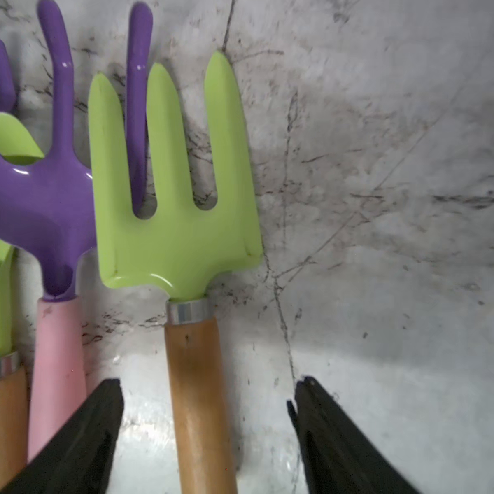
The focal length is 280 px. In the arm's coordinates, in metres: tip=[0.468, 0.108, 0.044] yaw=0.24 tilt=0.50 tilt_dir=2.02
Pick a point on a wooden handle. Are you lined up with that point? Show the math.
Wooden handle: pixel (206, 460)
Where the gripper would land: (213, 379)
Offset right in the picture ≈ -0.003 m
Offset up in the picture ≈ -0.029 m
Picture right, in the arm's axes = (cos(yaw), sin(yaw)) = (cos(0.24), sin(0.24)) = (0.971, 0.238)
Picture up, in the arm's axes = (-sin(yaw), cos(yaw)) = (-0.238, 0.971)
Move = offset right * picture right + offset up * picture up = -0.003 * (0.971, 0.238) + (-0.029) * (-0.238, 0.971) = (0.004, -0.029) m
New position = tip + move = (0.468, 0.108) + (0.004, -0.029) = (0.472, 0.079) m
Length of the move = sqrt(0.004^2 + (-0.029)^2) = 0.029 m
Lined up (within 0.02 m)? 0.029 >= 0.02, so no
